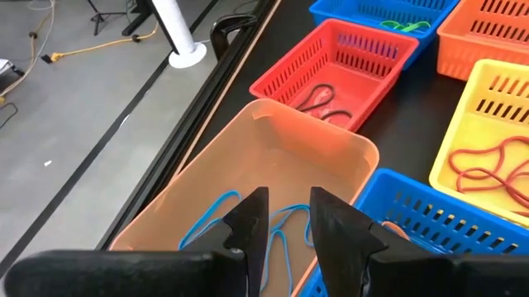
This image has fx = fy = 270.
Side offset from my fingertips to the tan-orange basket at 273,165?
Just about 0.004 meters left.
tcp to the tan-orange basket at 273,165 along the approach axis, how far
The tan-orange basket at 273,165: 0.162 meters.
